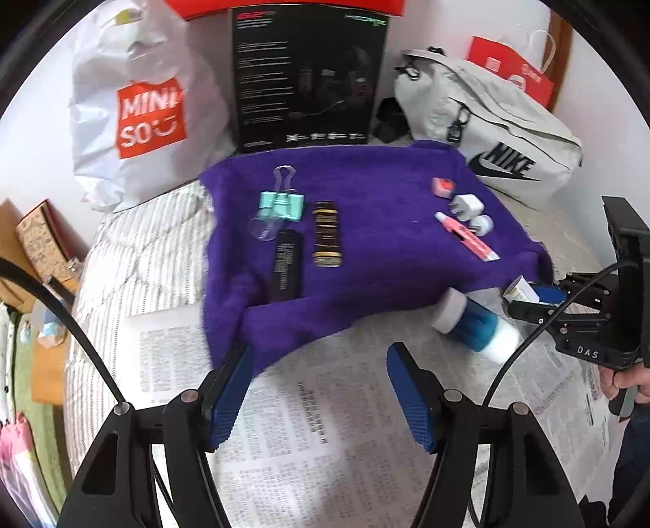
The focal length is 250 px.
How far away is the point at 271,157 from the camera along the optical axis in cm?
26.3

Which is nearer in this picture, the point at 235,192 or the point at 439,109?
the point at 235,192

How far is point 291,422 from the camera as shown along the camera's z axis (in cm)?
14.9

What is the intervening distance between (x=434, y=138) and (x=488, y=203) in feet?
0.437

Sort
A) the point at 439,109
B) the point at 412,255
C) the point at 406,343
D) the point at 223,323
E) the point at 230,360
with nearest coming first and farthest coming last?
the point at 230,360
the point at 223,323
the point at 406,343
the point at 412,255
the point at 439,109

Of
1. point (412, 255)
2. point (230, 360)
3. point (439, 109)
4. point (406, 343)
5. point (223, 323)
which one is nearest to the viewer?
point (230, 360)

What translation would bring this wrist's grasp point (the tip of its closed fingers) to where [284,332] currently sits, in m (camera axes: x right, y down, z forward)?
(-0.024, -0.001, 0.032)

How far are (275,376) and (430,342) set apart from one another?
0.124 m

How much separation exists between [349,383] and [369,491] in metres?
0.082

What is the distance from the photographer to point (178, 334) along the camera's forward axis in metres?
0.174

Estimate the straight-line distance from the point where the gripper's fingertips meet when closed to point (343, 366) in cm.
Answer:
5.3

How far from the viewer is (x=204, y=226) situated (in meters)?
0.246

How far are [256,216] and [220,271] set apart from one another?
0.259 ft

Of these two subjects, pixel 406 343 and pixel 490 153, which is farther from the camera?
pixel 490 153

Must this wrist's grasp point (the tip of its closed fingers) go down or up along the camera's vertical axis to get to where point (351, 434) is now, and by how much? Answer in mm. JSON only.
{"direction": "down", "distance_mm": 68}

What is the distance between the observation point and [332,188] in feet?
0.915

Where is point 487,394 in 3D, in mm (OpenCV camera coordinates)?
(139, 94, 158)

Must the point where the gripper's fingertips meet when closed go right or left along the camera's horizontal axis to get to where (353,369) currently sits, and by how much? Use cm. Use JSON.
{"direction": "right", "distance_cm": 2.4}

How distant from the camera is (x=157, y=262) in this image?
8.49 inches

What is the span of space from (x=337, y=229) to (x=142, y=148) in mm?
237

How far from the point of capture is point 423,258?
0.746 ft

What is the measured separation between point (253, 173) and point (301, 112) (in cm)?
13.3

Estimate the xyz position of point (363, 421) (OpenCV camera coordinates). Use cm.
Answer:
(2.9, 9.6, 15.0)

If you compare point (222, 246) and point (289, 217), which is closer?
point (222, 246)

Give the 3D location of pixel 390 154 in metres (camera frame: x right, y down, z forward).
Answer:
(0.093, -0.171, 0.294)

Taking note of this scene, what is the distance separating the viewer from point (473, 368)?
0.171 m

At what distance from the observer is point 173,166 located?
0.242m
